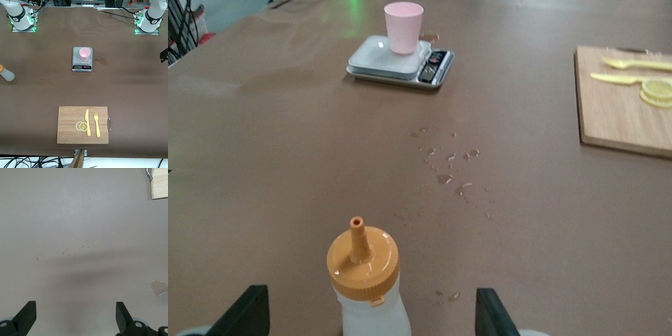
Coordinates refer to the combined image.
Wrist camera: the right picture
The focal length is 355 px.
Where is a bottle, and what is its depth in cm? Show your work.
Position in the image: (369, 313)
Edges: (338, 299), (399, 288)
Size in the image = √((399 - 338)² + (299 - 288)²) = 62 px
True size ≈ 4.7 cm
Depth = focal length · true size / size in the image = 355 · 4.7 / 62 = 26.9 cm
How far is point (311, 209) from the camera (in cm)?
49.2
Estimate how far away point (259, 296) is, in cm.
14.0
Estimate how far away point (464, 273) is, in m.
0.419
